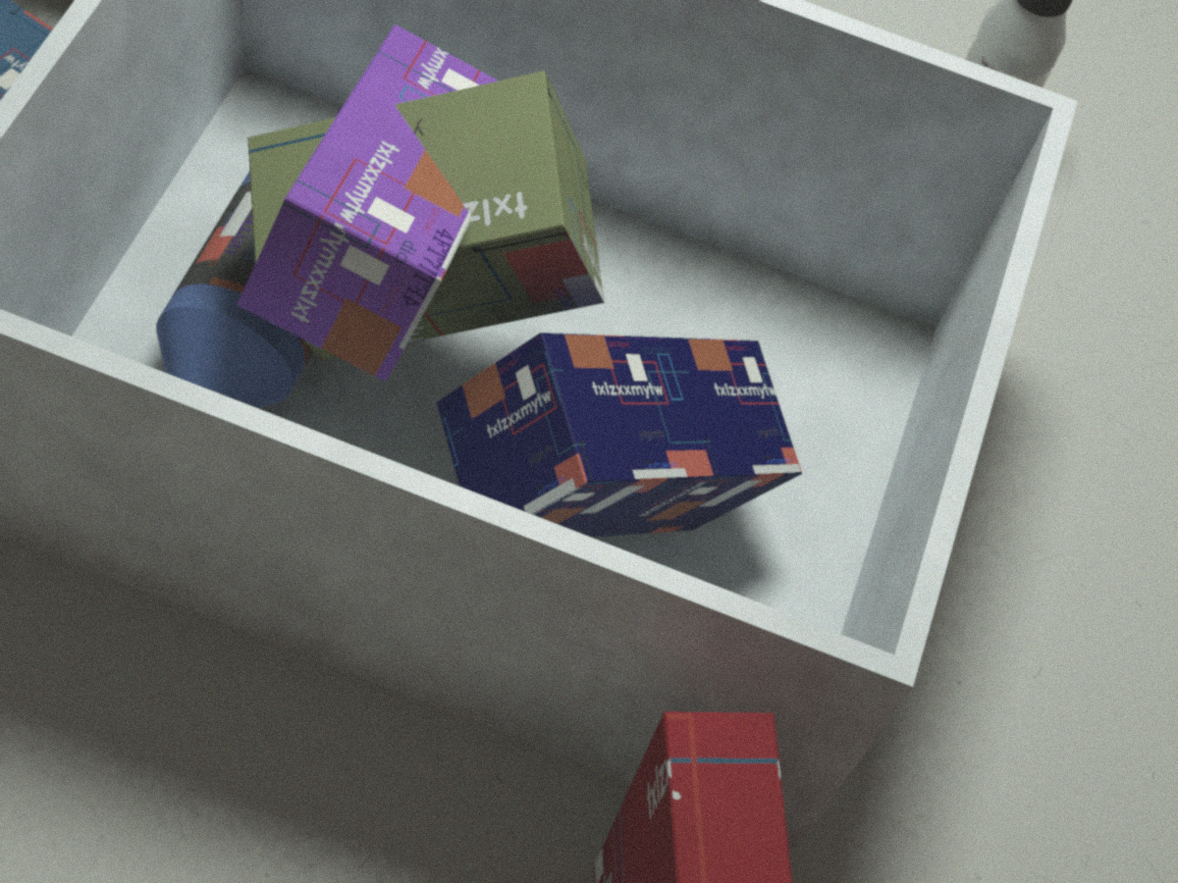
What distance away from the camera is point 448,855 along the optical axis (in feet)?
2.496

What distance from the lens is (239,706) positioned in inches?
30.75

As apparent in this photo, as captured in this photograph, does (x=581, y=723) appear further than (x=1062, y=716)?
No

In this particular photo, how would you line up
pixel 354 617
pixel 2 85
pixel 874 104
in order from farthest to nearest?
1. pixel 2 85
2. pixel 874 104
3. pixel 354 617

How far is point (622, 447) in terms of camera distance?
2.416ft

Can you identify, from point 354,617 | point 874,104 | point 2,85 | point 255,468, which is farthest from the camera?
point 2,85

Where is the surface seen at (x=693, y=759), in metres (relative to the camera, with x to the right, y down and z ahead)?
(0.035, 0.107, 0.622)

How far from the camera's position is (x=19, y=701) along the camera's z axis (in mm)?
768

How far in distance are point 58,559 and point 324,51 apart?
294 millimetres

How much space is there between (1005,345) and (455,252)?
8.61 inches

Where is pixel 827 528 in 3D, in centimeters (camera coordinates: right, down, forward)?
(11.2, 4.1, 86.6)

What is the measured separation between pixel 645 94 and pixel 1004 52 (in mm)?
195

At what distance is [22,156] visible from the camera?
0.732m

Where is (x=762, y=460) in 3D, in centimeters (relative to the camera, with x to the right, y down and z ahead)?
(7.4, 0.8, 79.2)

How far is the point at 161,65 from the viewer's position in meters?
0.843

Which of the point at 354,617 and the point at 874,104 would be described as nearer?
the point at 354,617

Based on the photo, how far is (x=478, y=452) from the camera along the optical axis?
2.491ft

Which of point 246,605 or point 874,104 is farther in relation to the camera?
point 874,104

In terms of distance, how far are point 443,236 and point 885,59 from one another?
226mm

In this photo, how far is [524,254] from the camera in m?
0.739

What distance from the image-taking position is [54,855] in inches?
29.03

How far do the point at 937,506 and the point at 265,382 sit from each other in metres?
0.306

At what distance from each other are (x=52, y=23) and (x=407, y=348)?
0.271 metres
